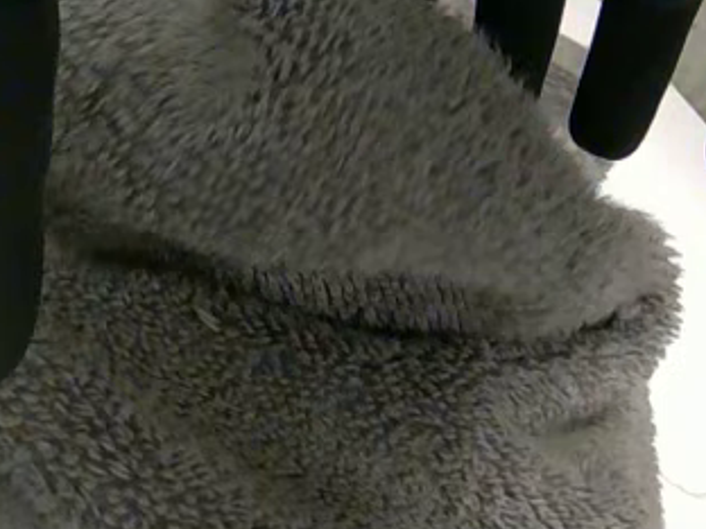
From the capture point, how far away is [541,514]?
0.147 metres

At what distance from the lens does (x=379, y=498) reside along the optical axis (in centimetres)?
13.9

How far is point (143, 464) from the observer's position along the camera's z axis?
128mm

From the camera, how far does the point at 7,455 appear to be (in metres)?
0.122

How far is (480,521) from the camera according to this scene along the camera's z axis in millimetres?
143

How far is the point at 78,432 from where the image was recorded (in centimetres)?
12.6

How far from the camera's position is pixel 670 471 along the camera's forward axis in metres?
0.282
